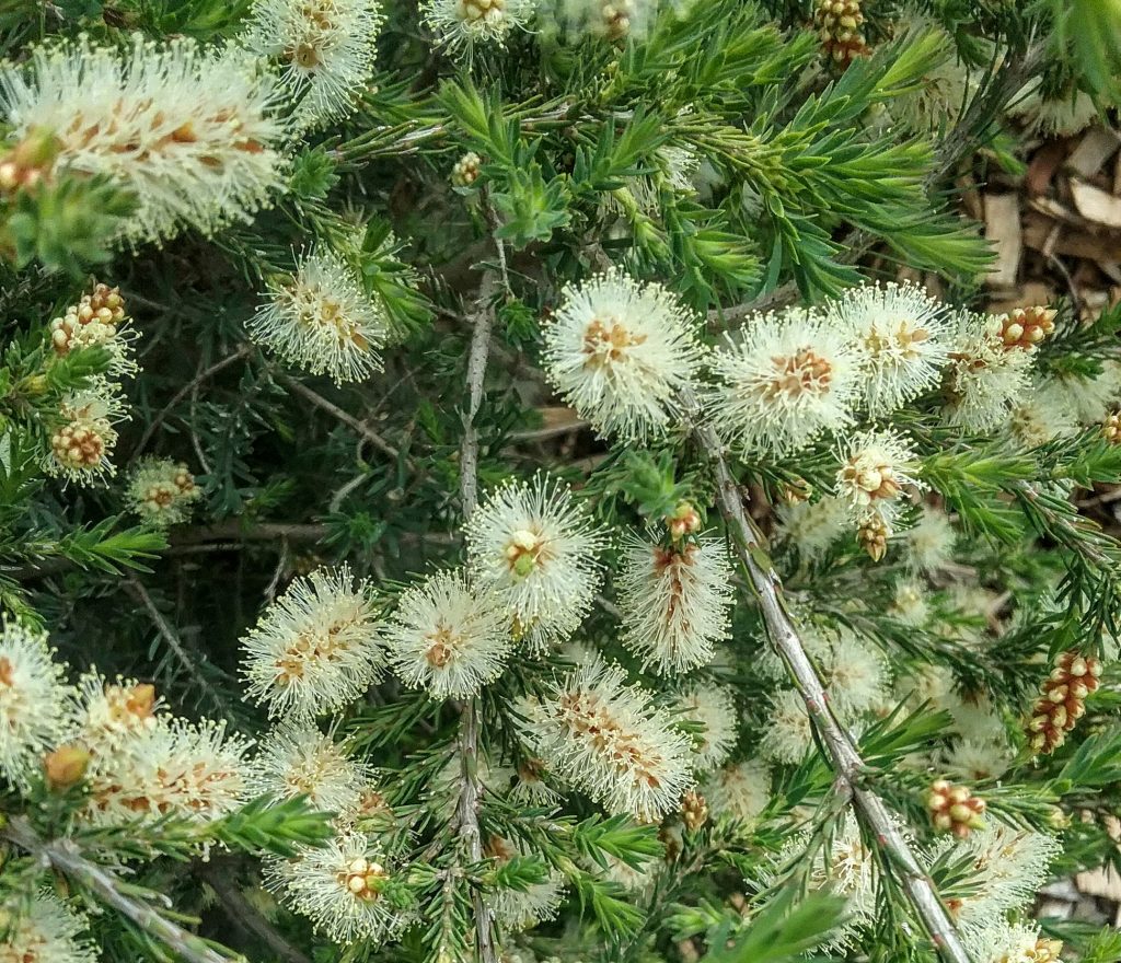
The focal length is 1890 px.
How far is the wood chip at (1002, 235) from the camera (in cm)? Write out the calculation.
Edge pixels: (1001, 194), (1005, 288)
Real size ≈ 2.3 cm
Size in pixels = sqrt((1005 - 1001)^2 + (288 - 194)^2) = 94 px
Depth = focal length * real size / size in pixels = 1890 * 2.3 / 94 = 46.2 cm
